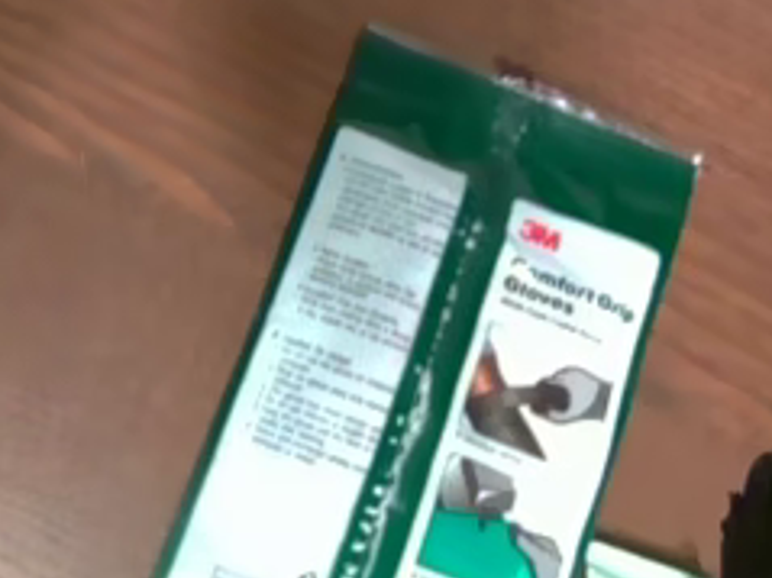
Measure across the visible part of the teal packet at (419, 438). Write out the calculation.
True span ≈ 13.4 cm
Edges: (239, 369), (595, 505)
Span in the image = √((595 − 239)² + (505 − 369)²) = 381 px
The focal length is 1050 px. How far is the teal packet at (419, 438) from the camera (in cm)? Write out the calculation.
Depth = focal length × true span / span in the image = 1050 × 13.4 / 381 = 36.9 cm
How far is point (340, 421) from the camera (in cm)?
35.8
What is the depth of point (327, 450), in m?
0.356
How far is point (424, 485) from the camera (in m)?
0.354
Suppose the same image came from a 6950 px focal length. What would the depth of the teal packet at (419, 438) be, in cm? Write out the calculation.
Depth = focal length × true span / span in the image = 6950 × 13.4 / 381 = 244.4 cm
